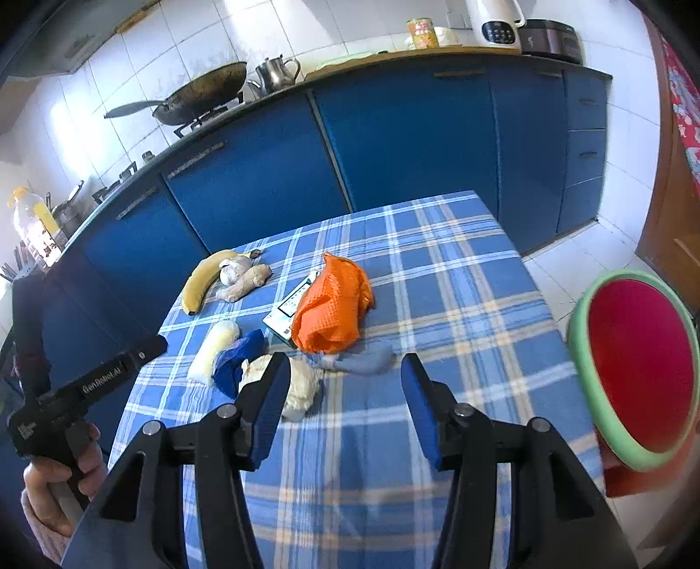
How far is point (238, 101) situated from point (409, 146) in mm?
529

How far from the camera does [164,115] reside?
0.498 metres

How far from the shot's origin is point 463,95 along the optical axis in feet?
1.623

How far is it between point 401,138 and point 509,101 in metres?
0.369

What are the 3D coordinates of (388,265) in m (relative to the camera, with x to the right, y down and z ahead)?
(0.048, -0.029, 0.316)

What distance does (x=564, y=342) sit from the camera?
0.588 feet

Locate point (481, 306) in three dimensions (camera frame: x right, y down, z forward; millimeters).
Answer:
(129, 16, 237)

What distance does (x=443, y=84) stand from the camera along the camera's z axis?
1.547 ft

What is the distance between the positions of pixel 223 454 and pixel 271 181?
1.951ft

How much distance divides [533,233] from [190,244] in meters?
1.166

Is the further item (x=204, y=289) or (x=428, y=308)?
(x=204, y=289)

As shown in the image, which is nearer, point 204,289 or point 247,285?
point 247,285

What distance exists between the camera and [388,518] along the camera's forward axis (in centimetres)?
13.5

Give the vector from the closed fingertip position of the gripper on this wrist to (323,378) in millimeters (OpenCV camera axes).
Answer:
(-23, 45, 108)

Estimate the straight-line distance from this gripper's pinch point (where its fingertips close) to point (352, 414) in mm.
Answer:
100

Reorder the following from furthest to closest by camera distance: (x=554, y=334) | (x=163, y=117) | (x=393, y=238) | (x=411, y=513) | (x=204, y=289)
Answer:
(x=163, y=117)
(x=204, y=289)
(x=393, y=238)
(x=554, y=334)
(x=411, y=513)

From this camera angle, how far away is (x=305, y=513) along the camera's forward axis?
15.0 centimetres

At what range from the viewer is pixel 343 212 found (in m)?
0.651

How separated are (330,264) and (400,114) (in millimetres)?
475

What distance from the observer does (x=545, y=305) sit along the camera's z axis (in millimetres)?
210

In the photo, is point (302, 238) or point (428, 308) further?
point (302, 238)

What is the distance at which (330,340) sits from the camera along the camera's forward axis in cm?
22.4

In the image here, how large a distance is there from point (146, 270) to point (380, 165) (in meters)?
0.684

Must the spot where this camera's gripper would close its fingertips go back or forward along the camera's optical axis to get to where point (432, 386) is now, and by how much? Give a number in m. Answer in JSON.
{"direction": "back", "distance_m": 0.038}

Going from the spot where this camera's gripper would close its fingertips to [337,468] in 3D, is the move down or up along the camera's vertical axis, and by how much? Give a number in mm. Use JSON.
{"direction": "down", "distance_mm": 100}

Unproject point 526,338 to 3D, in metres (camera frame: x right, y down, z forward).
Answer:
(0.158, 0.043, 0.197)

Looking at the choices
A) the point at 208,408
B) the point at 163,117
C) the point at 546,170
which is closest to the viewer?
the point at 208,408
